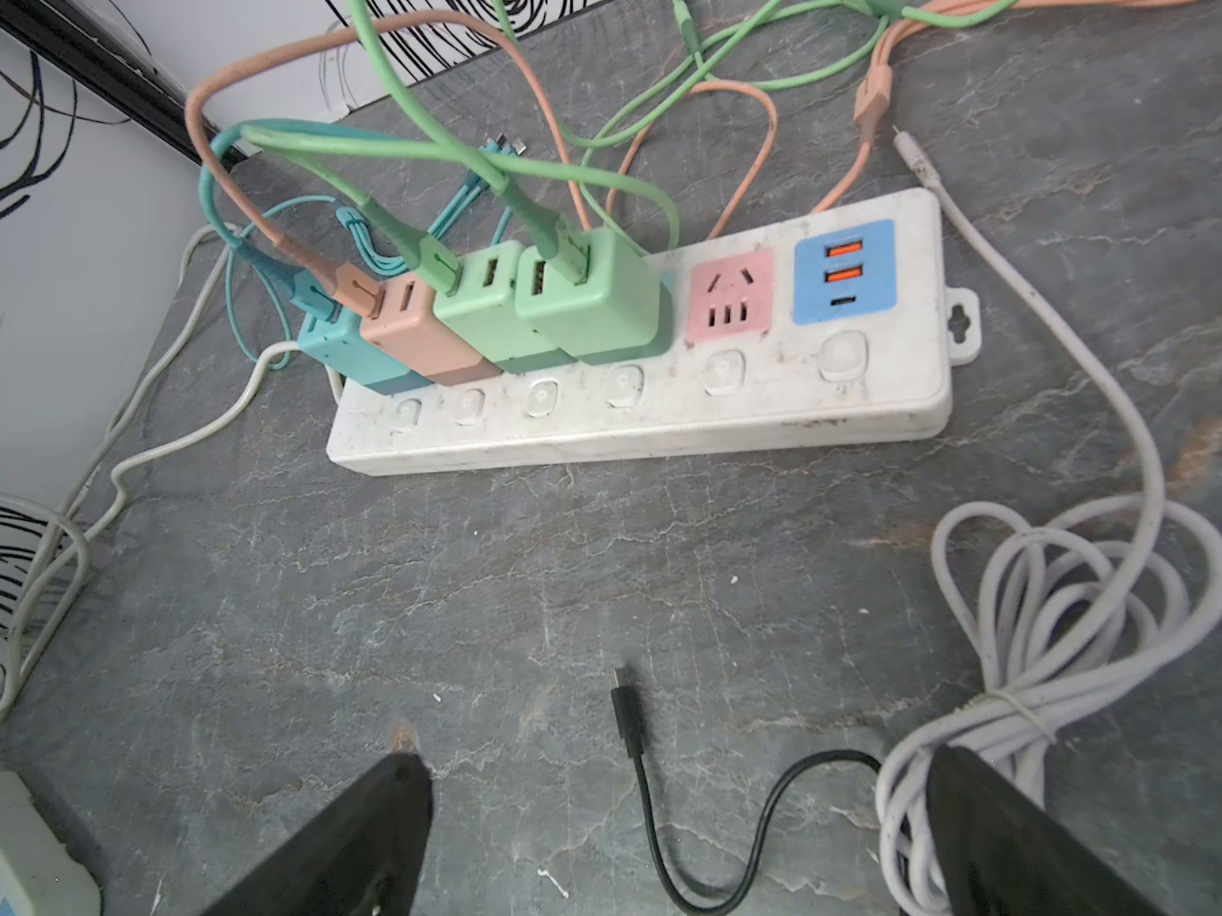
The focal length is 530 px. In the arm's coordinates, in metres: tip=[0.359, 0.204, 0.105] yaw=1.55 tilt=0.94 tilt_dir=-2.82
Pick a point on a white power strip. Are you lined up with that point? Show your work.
White power strip: pixel (640, 386)
Going straight down, the gripper lands at: (802, 748)
Error right in the image ≈ -0.044 m
Error up in the image ≈ 0.119 m
Image right, in the arm's axes = (cos(yaw), sin(yaw)) = (cos(1.55), sin(1.55)) = (0.021, 1.000)
Image up, in the arm's axes = (-sin(yaw), cos(yaw)) = (-1.000, 0.021)
Move = error right · image right + error up · image up = -0.044 · (0.021, 1.000) + 0.119 · (-1.000, 0.021) = (-0.120, -0.042) m
Target = tip + move = (0.359, 0.204) + (-0.120, -0.042) = (0.239, 0.162) m
Length of the move = √((-0.120)² + (-0.042)²) = 0.127 m
Lined up (within 0.02 m)? 0.127 ≥ 0.02, so no
